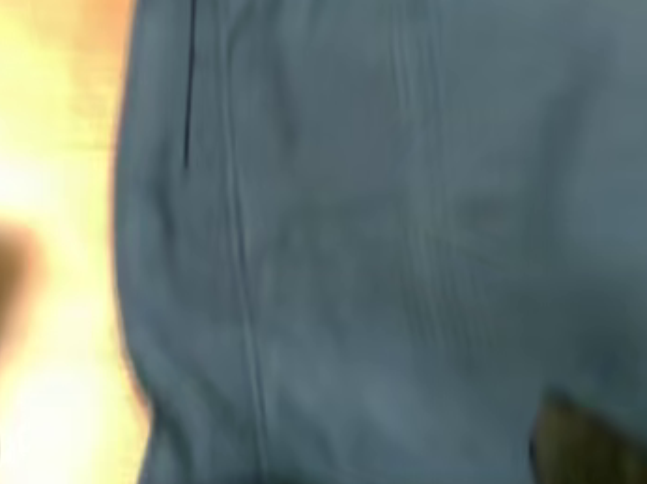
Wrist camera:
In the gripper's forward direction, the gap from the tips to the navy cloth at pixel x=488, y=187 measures 11cm.
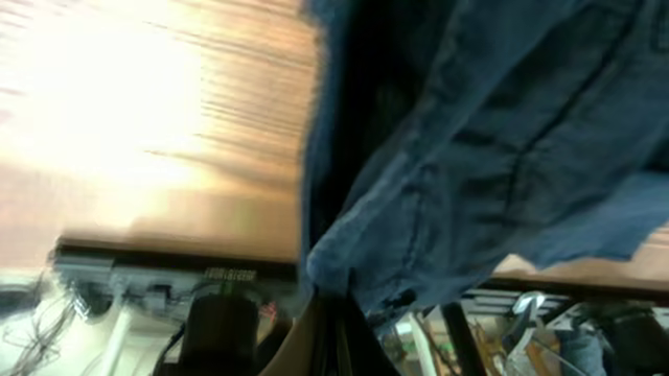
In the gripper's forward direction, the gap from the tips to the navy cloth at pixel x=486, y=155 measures 18cm.
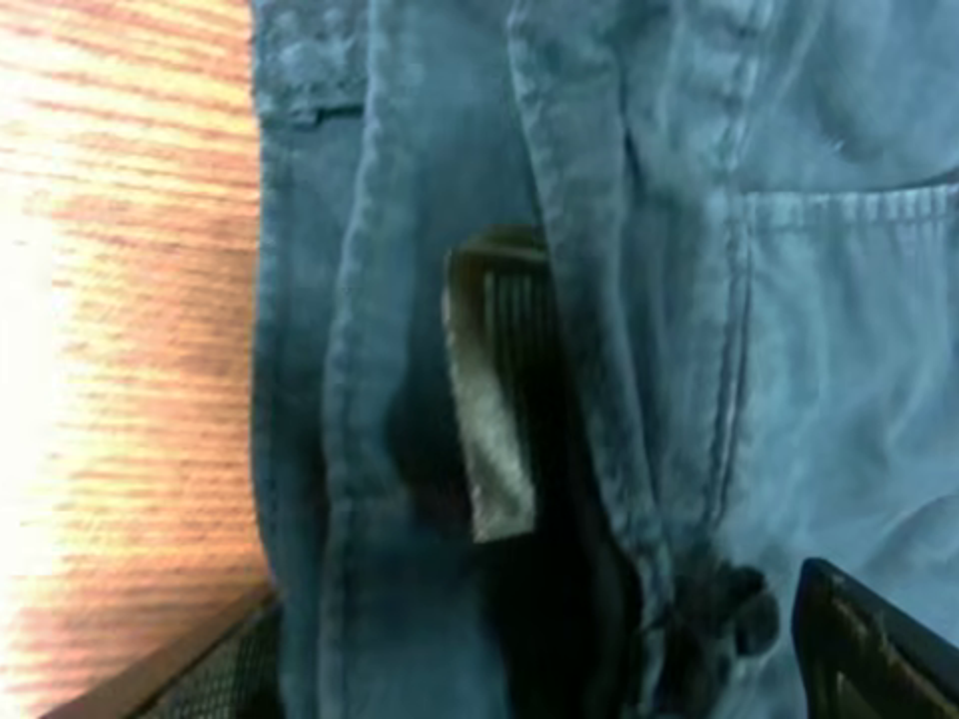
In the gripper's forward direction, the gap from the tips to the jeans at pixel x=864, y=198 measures 9cm.
